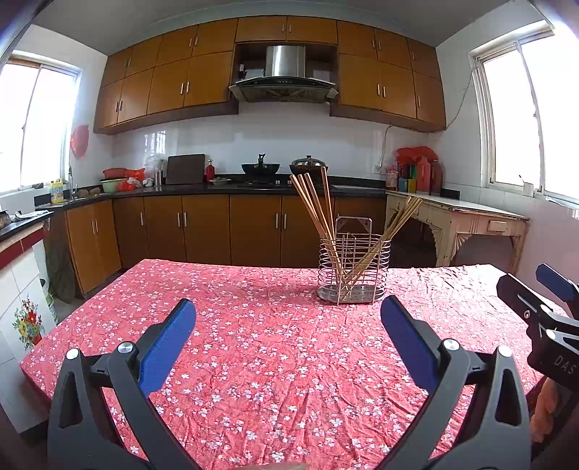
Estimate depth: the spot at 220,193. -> ~1.52 m
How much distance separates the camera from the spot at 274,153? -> ~2.00 m
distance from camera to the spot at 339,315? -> ~0.38 m
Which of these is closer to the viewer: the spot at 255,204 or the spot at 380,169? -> the spot at 255,204
